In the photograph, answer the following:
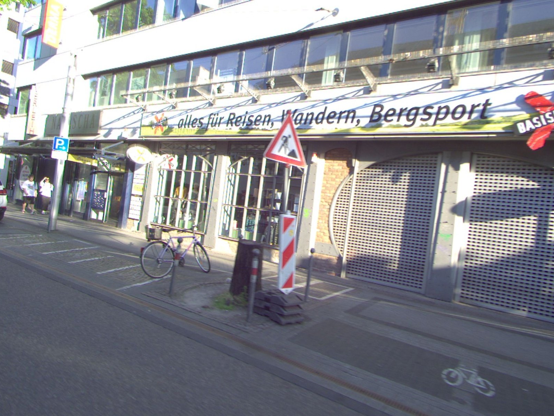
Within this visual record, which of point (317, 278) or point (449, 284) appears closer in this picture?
point (449, 284)

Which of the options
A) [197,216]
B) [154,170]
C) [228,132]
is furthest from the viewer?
[154,170]

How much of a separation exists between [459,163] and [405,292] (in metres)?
3.21

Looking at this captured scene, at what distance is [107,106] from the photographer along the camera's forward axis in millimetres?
15627

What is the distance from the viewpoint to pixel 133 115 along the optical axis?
46.9 feet

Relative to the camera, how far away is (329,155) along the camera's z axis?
32.1ft

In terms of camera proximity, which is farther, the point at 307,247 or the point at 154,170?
the point at 154,170

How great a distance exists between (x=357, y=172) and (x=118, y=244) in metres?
7.35

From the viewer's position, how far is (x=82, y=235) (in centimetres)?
1158

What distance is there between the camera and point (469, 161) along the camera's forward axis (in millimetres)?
7738

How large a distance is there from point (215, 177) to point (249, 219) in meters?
1.97

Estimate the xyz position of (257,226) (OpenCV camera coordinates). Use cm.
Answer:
(-61, 57, 1103)

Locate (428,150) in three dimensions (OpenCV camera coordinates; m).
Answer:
(3.73, -1.36, 8.30)

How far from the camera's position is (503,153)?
7.41 m

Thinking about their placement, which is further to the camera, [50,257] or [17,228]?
[17,228]

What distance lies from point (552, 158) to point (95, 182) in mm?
17009

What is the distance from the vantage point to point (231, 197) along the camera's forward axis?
12276 millimetres

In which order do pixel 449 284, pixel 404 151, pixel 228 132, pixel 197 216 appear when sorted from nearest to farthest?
pixel 449 284 → pixel 404 151 → pixel 228 132 → pixel 197 216

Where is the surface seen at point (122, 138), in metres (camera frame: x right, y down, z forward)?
(-6.35, -2.76, 14.50)

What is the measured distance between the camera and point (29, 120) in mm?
18973

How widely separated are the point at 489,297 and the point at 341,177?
5.15 meters

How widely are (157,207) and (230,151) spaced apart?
14.6ft

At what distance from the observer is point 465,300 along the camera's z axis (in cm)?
770
